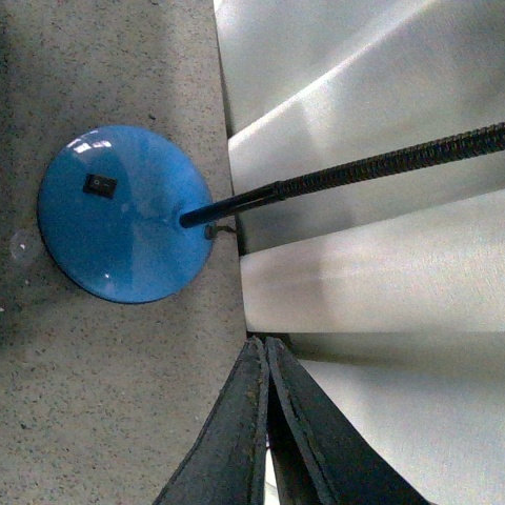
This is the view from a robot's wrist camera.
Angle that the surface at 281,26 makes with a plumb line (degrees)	0
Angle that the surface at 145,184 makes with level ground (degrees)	6
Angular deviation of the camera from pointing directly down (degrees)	39
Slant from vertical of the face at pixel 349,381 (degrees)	1
